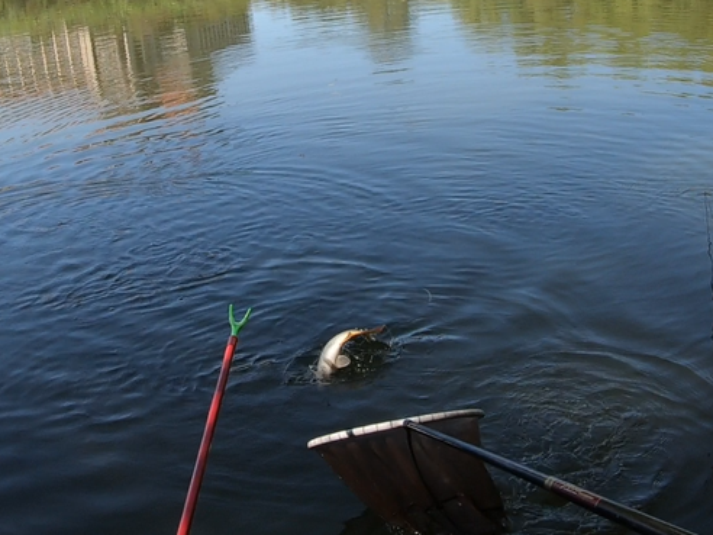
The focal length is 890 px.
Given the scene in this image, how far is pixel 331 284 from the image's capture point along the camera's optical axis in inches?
358

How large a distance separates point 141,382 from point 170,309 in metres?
1.28

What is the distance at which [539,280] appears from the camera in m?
8.88

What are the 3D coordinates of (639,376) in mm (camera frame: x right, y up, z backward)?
(2244, -861, -7000)

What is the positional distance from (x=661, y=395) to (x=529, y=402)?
1.01m

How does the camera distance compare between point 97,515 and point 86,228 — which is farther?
point 86,228

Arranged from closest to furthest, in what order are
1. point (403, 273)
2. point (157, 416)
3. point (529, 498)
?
point (529, 498), point (157, 416), point (403, 273)

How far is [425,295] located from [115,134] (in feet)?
29.1

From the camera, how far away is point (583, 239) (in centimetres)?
978

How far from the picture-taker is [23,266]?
10.1 metres

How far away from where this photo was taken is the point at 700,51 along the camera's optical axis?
64.2ft

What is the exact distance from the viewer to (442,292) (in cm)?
873

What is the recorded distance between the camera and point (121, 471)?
21.2 ft

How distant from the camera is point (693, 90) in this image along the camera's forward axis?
52.1 ft

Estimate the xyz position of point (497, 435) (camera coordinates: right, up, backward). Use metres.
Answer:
(1.01, -1.21, -6.37)

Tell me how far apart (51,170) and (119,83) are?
24.9 ft

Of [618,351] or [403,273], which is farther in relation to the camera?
[403,273]

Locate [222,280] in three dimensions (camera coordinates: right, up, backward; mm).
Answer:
(-1395, -136, -9337)

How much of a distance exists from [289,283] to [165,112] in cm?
896

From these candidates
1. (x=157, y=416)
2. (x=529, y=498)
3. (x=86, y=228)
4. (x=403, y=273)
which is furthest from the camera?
(x=86, y=228)

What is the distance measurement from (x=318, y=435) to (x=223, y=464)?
71 cm

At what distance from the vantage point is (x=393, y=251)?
982cm

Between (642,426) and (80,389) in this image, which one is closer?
(642,426)
